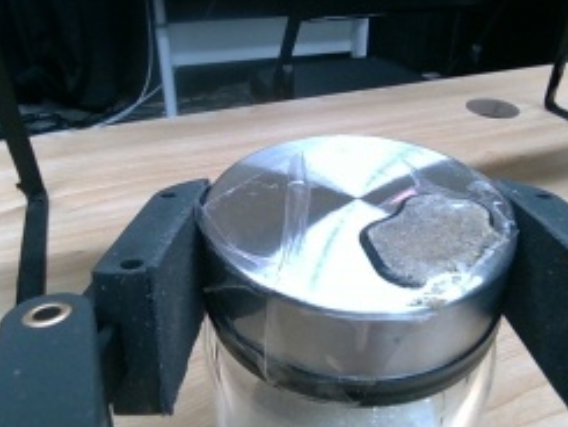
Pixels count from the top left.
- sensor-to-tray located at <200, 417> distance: not found
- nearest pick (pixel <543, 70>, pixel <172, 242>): pixel <172, 242>
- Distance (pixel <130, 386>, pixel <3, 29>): 2.079 m
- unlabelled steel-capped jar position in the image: <353, 258>
